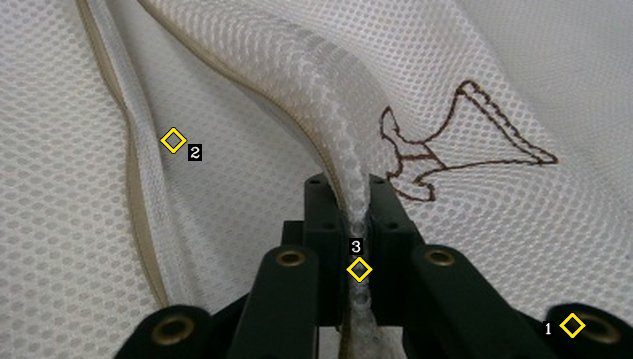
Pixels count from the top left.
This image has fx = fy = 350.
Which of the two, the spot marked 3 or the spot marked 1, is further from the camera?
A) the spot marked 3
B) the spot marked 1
A) the spot marked 3
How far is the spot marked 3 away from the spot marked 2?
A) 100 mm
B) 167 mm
A) 100 mm
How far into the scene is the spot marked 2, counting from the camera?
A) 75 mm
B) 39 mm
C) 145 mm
C) 145 mm
